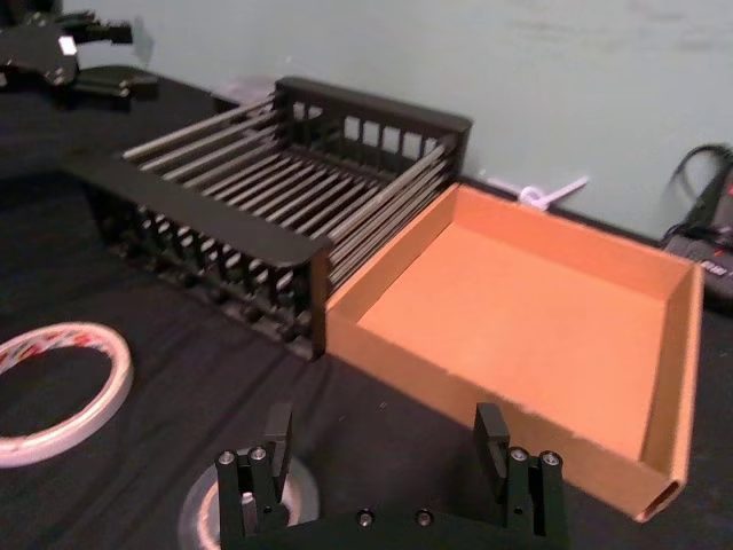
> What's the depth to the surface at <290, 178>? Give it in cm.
46 cm
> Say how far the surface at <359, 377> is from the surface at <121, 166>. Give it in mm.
215 mm
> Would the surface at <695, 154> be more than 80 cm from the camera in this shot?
No
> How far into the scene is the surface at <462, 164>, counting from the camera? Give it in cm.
41 cm
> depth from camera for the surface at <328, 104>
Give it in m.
0.45 m
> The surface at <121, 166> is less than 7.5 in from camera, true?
No
